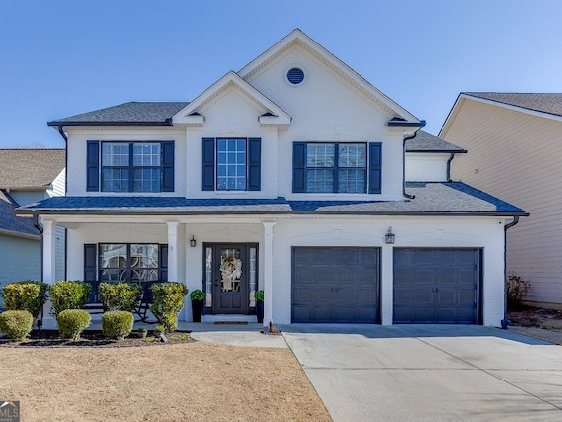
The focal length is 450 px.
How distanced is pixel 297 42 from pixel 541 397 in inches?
415

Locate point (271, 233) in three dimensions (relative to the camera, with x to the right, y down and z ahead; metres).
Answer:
(-0.26, 0.59, 11.64)

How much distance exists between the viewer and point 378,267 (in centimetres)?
1240

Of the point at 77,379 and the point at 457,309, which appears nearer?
the point at 77,379

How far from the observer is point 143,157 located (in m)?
12.8

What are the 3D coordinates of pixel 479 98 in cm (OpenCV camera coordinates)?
(831, -471, 1880)

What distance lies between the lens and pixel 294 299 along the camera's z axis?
12.2 meters

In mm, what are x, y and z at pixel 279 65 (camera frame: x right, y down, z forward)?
(-60, -4286, 13142)

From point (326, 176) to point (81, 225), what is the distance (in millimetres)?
7178

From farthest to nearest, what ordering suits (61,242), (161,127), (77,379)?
1. (61,242)
2. (161,127)
3. (77,379)

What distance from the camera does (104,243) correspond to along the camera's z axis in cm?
1280

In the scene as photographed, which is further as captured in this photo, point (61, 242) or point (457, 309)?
point (61, 242)

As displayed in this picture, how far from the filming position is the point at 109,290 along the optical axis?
1029 cm

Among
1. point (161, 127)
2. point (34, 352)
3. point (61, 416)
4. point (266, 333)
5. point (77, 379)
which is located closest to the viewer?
point (61, 416)

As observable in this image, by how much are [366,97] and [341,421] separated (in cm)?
980

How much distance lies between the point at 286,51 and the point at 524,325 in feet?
34.0

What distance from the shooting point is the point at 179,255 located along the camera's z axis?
41.1 feet

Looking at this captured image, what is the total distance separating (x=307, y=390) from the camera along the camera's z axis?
6376 mm

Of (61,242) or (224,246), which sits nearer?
(224,246)

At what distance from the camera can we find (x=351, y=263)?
40.7 ft

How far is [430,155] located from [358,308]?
616cm

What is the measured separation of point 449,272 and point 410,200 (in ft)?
7.47

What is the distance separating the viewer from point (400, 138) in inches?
515
